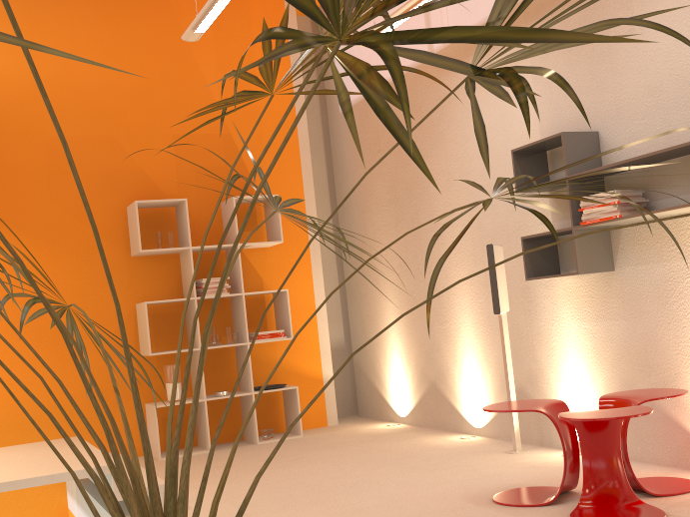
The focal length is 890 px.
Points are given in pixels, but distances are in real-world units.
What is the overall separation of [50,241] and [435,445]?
11.0ft

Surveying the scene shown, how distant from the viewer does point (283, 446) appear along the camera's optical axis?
6.78m

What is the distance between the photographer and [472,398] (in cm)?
637

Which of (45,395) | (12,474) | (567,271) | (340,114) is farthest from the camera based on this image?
(340,114)

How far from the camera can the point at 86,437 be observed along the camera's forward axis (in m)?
6.89

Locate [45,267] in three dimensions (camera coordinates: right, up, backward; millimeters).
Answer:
(-2336, -74, -6884)

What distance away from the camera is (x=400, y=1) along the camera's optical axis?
1.51 meters

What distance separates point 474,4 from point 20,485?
162 inches

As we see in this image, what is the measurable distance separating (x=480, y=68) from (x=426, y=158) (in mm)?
5026

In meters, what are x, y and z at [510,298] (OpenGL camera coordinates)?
(1.10, -0.27, -5.86)

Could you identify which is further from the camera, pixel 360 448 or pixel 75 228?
pixel 75 228

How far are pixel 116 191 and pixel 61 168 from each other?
1.50 ft

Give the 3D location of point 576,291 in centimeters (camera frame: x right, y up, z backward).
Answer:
(137, -20, -525)

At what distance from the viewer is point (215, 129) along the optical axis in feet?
24.8

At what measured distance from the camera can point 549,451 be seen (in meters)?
5.44

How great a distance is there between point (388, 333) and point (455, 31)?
628 centimetres

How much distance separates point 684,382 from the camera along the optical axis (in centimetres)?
453

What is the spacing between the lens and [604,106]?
4.93 m

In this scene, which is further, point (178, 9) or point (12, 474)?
point (178, 9)

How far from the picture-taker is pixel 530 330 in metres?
5.69

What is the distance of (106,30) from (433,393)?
3.96 meters

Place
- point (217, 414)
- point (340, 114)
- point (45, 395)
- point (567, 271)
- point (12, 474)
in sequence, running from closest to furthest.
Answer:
1. point (12, 474)
2. point (567, 271)
3. point (45, 395)
4. point (217, 414)
5. point (340, 114)

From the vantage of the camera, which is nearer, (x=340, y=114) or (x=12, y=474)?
(x=12, y=474)
